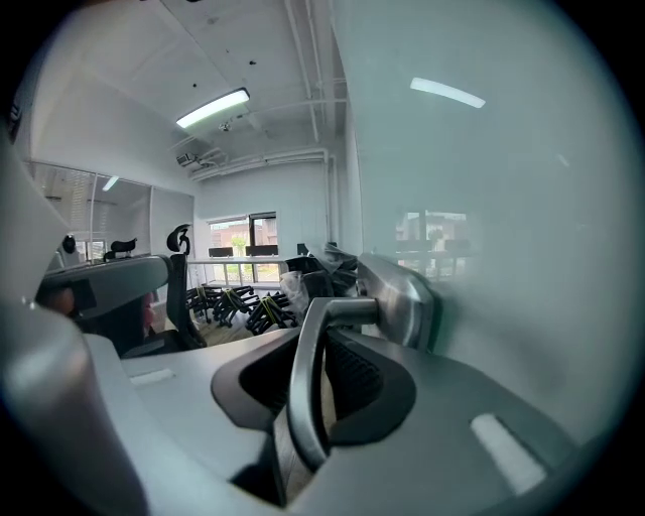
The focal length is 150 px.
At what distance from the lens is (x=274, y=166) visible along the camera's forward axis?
127.50 inches

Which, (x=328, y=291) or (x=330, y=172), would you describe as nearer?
(x=328, y=291)

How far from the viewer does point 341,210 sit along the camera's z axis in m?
3.045

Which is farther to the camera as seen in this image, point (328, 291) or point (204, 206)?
point (204, 206)

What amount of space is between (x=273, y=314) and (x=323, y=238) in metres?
2.041

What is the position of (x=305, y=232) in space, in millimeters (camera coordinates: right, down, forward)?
(-316, -505, 3325)

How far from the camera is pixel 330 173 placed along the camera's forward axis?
308.6cm

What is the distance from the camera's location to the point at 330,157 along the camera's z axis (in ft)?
9.899

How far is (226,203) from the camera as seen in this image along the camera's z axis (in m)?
3.390

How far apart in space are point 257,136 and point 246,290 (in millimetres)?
3416

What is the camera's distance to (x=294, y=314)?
1.606m

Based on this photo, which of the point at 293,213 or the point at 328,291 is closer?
the point at 328,291

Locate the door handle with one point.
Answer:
[302,379]

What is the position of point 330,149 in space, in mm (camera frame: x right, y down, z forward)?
(216, -2312, 2949)

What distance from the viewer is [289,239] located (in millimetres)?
3370

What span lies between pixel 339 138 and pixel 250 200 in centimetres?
249.6

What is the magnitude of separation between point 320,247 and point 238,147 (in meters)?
3.588

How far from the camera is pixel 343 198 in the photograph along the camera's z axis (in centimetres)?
302.2

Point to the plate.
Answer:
(408,298)
